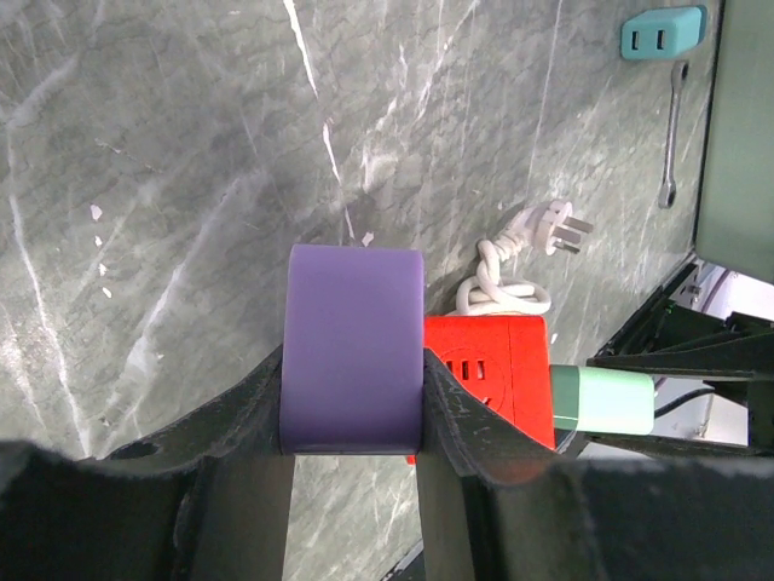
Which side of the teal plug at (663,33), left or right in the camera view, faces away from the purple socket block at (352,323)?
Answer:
Right
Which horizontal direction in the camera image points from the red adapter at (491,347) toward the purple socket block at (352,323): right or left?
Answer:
Left
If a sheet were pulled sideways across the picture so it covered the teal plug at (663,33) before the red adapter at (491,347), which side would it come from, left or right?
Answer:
Right
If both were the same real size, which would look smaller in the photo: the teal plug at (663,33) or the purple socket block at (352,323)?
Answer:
The teal plug
